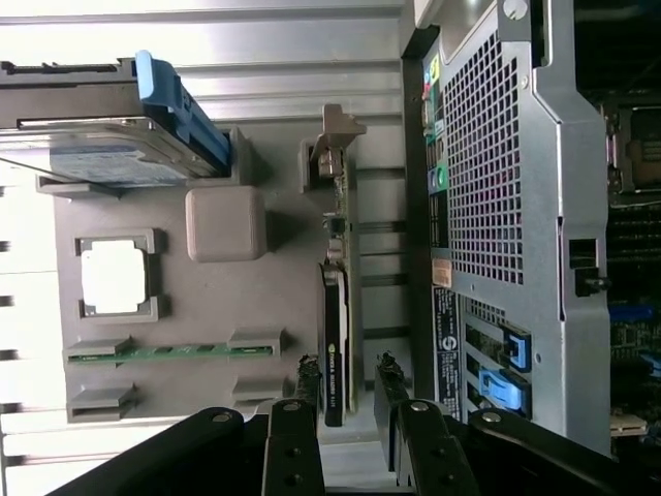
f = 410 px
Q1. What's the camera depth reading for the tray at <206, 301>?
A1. The camera is 0.295 metres from the tray at <206, 301>.

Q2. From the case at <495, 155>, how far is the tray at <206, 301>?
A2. About 0.214 metres apart.

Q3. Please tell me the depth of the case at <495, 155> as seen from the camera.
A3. It's roughly 0.184 metres from the lens.

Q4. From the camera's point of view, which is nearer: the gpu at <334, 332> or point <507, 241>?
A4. Point <507, 241>, I think.

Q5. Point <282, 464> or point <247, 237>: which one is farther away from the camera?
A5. Point <247, 237>, it's more distant.

